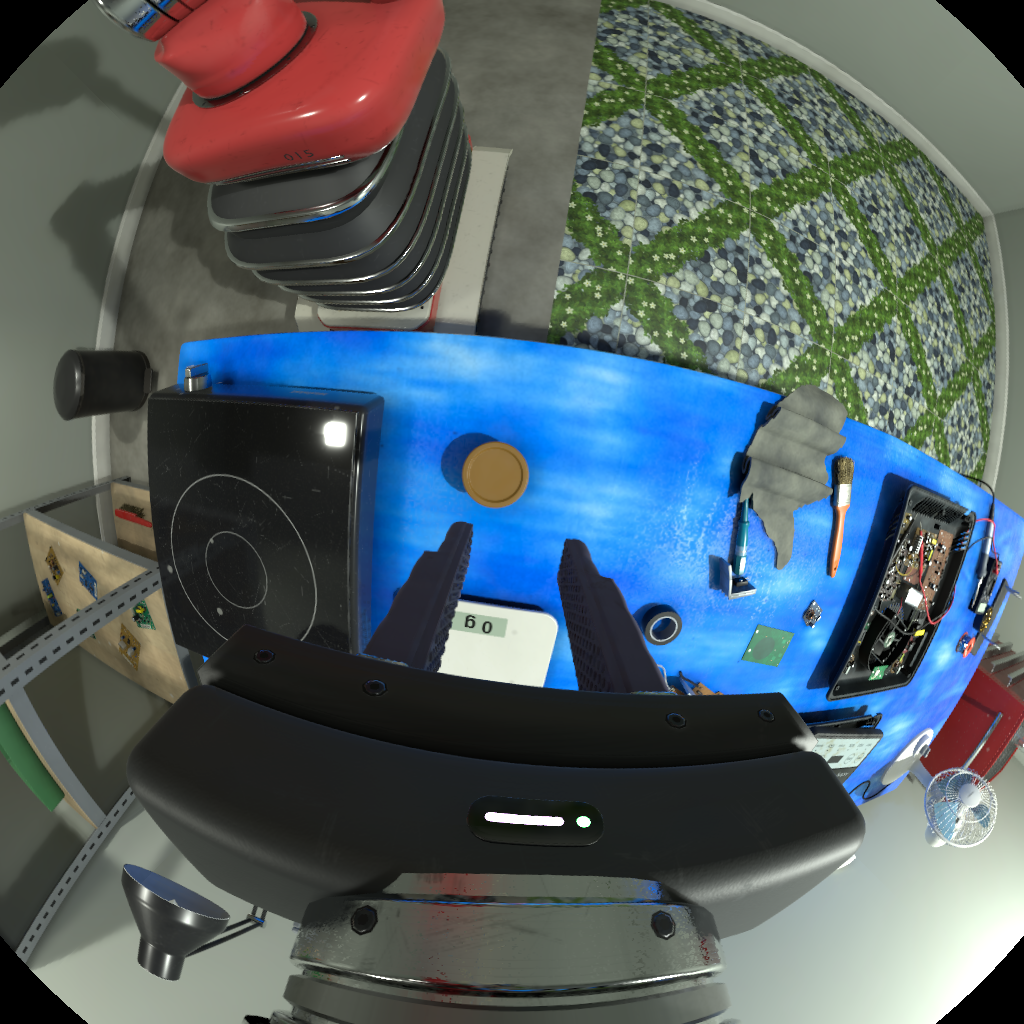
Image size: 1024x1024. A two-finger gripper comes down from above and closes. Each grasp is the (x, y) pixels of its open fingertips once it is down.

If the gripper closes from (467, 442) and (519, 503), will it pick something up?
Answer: Yes

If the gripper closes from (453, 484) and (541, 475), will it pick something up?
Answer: Yes

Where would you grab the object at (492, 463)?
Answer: [[455, 458], [536, 482]]

